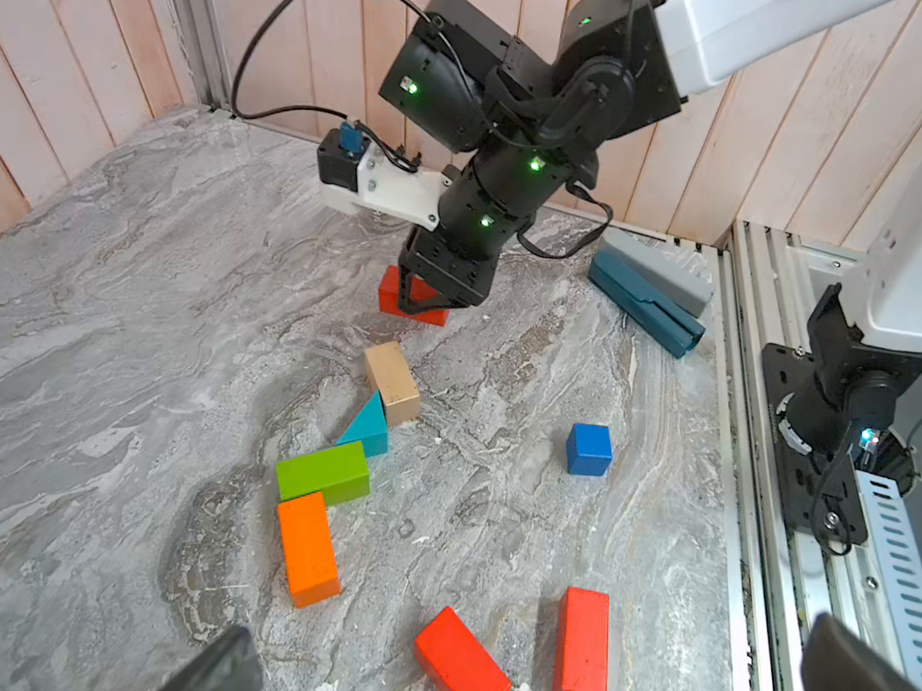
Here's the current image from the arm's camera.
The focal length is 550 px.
Which is nearer the gripper, the blue cube @ x=590, y=435 or the red wooden brick @ x=471, y=681?
The red wooden brick.
fingers to the orange brick @ x=301, y=514 how far
Roughly is fine.
~32 cm.
Is the gap between the fingertips and the green block @ x=334, y=473 smaller than 20 cm?
Nope.
